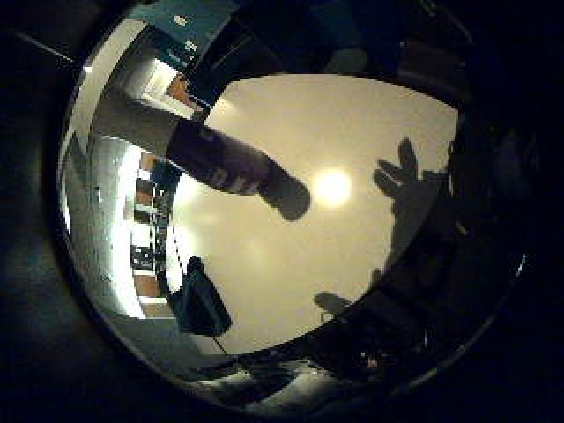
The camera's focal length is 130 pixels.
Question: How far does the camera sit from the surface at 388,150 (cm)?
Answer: 12.7

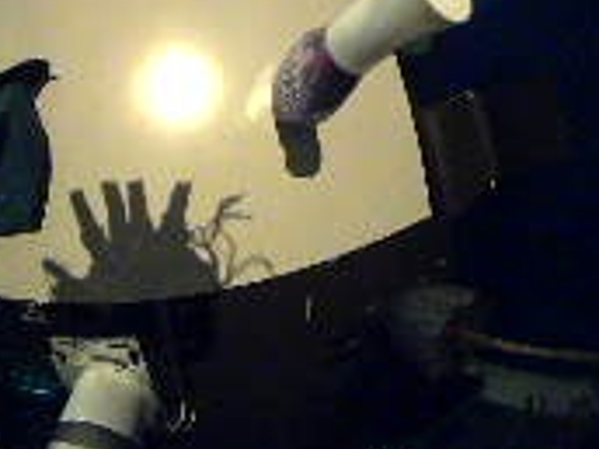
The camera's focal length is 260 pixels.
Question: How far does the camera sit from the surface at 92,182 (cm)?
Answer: 23.8

